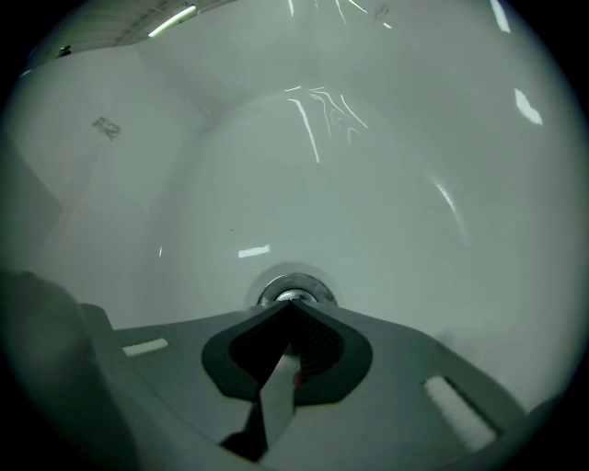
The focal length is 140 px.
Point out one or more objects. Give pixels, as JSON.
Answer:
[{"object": "round chrome drain stopper", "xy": [292, 294]}]

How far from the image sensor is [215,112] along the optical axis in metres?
0.312

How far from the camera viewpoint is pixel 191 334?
5.2cm
